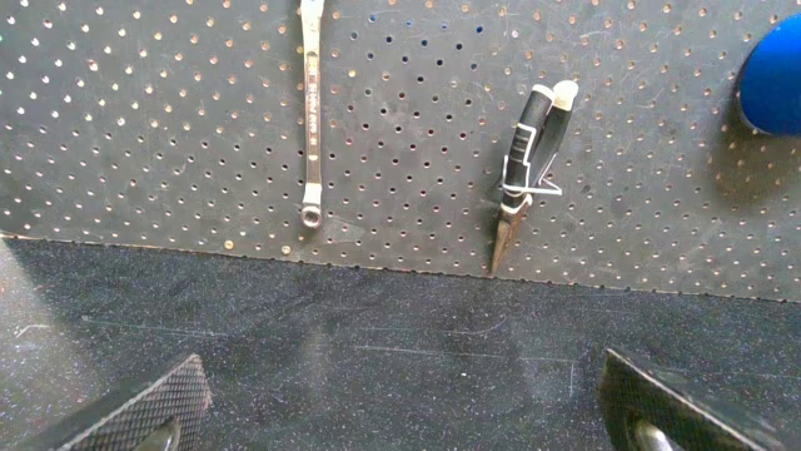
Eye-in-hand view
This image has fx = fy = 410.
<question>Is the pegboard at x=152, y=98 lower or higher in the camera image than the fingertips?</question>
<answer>higher</answer>
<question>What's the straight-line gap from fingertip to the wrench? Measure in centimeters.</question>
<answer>27.5cm</answer>
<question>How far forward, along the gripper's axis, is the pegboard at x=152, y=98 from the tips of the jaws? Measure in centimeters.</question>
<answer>25.1cm</answer>
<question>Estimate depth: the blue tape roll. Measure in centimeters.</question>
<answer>27.6cm</answer>
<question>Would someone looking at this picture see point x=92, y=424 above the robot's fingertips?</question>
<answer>no</answer>
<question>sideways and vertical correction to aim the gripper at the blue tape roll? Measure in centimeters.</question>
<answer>right: 25.3cm / up: 4.8cm</answer>
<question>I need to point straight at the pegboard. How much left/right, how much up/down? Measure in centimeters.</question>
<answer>left: 19.6cm / up: 2.5cm</answer>
